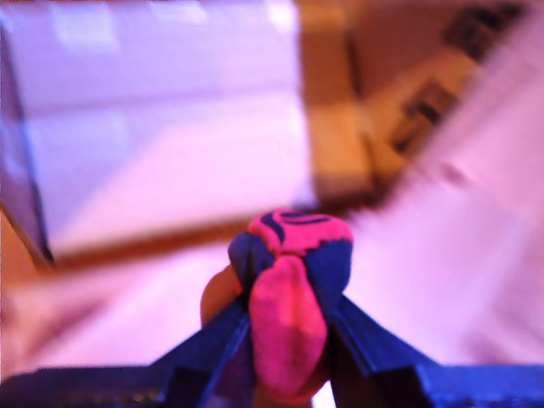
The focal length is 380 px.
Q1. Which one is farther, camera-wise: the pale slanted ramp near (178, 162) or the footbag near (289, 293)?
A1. the pale slanted ramp

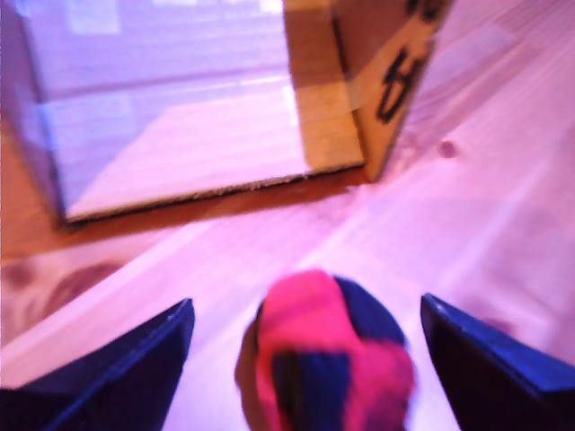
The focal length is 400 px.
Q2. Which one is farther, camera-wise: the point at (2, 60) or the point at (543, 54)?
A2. the point at (543, 54)

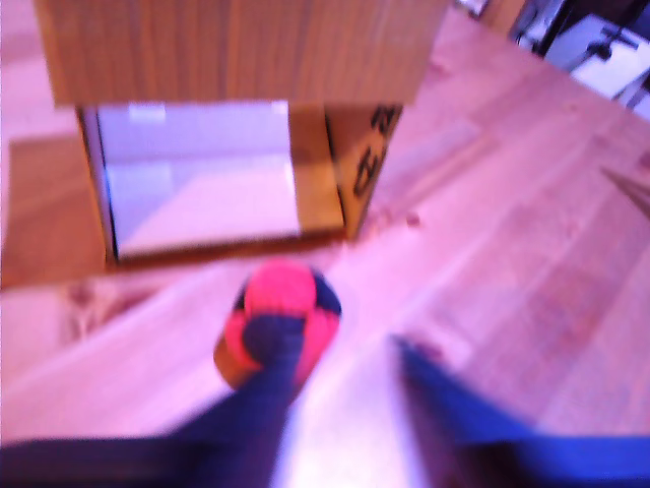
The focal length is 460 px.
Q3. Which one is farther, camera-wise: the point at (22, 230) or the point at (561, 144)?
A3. the point at (561, 144)

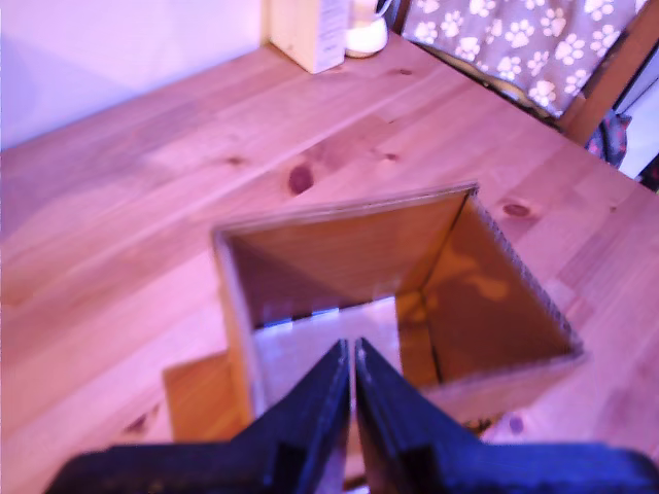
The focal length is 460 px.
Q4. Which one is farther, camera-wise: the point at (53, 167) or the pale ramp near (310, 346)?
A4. the point at (53, 167)

